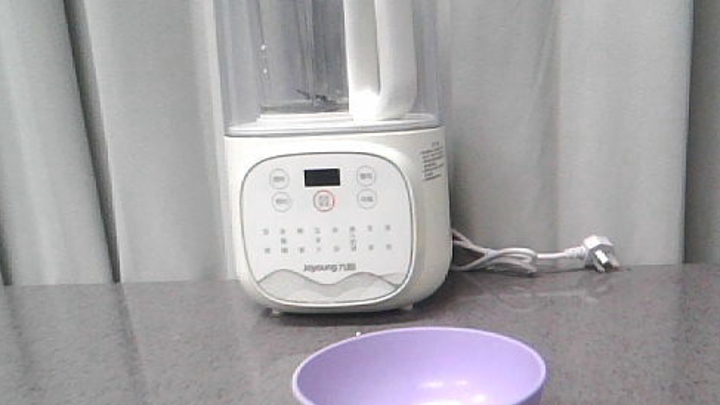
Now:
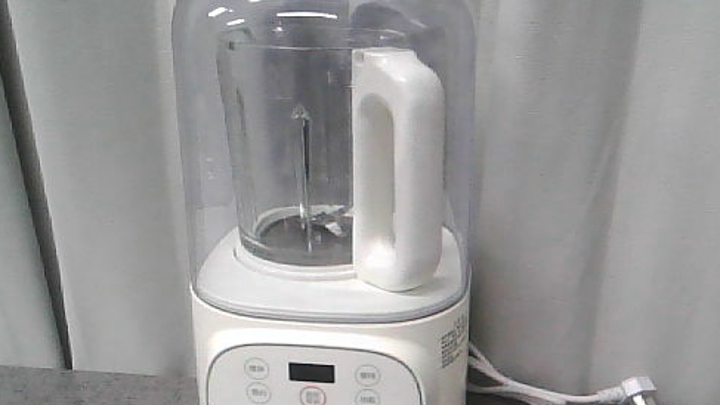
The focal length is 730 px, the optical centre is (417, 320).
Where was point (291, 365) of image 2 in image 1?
[306, 172]
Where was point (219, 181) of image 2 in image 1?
[242, 69]
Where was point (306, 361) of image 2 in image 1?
[318, 167]
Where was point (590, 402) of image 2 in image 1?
[558, 258]
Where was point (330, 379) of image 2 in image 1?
[337, 181]
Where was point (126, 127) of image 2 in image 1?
[166, 64]
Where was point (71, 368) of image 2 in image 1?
[119, 282]
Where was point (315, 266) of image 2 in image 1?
[320, 113]
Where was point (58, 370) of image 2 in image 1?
[108, 284]
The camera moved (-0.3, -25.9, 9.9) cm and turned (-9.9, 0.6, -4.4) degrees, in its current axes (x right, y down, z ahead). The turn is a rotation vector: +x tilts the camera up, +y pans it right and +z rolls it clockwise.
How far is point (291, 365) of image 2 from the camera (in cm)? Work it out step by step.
Same point in image 1: (306, 172)
Lens distortion: small
With the camera's turn undone = (306, 172) rotated by (9.9, -0.6, 4.4) degrees = (309, 25)
Shift in y = 25 - 365 = -340 px
Pixels from centre = 25 - 320 = -295 px
Depth = (focal length * move down - pixels from centre * move ahead) / shift = (730 * (-25.9) - (-295) * 9.9) / (-340) = (-18907 - (-2920.5)) / (-340) = -15986.5 / (-340) = 47.0 cm
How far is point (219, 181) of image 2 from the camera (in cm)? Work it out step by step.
Same point in image 1: (242, 69)
Lens distortion: small
With the camera's turn undone = (242, 69) rotated by (9.9, -0.6, 4.4) degrees = (246, -98)
Shift in y = -98 - 181 = -279 px
Pixels from centre = -98 - 320 = -418 px
Depth = (focal length * move down - pixels from centre * move ahead) / shift = (730 * (-25.9) - (-418) * 9.9) / (-279) = (-18907 - (-4138.2)) / (-279) = -14768.8 / (-279) = 52.9 cm
